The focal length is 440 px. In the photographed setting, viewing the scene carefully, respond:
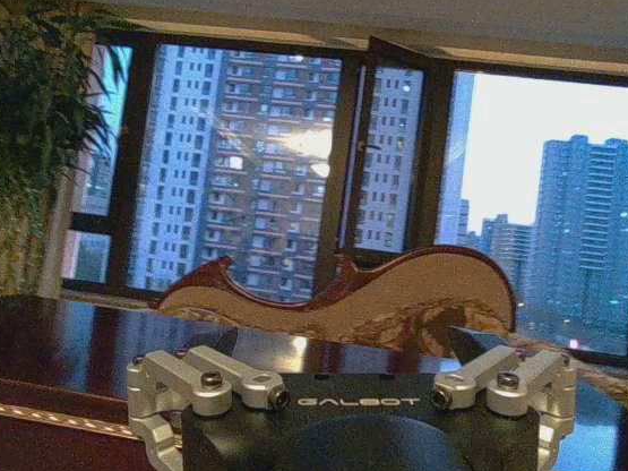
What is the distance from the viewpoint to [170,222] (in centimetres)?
256.3

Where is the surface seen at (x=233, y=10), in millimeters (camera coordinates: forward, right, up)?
(2129, -390, 1091)

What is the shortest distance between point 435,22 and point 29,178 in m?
1.949

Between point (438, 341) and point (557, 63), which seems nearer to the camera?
point (438, 341)

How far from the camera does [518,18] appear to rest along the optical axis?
196.1 cm

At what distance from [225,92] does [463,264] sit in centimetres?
162.9

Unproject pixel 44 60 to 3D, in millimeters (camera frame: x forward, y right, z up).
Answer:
(1864, -1138, 740)

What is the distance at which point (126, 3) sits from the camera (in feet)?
7.057

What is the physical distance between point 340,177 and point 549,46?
1.282 metres

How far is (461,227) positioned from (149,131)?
185.4cm

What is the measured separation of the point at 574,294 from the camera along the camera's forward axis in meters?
2.390

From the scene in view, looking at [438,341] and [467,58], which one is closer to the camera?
[438,341]

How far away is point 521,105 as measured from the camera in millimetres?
2427

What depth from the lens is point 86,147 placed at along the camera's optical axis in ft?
7.146

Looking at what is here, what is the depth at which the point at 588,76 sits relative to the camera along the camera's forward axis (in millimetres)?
2386

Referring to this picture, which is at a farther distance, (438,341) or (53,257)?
(53,257)

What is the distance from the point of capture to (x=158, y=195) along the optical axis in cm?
256.2

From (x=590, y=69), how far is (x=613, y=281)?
1.158 m

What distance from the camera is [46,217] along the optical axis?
2.219 meters

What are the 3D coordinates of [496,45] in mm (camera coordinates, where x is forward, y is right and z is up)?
(2324, 974, 1016)

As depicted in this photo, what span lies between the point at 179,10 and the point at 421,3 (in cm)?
119.7
